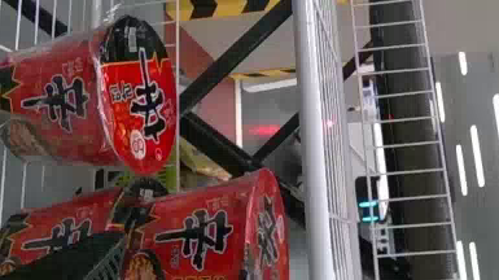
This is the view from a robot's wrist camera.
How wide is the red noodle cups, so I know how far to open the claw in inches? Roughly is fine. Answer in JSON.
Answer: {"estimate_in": 4}
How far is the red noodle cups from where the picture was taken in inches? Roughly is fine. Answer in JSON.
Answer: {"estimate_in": 15}
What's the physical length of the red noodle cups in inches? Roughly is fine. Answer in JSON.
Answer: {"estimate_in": 6}
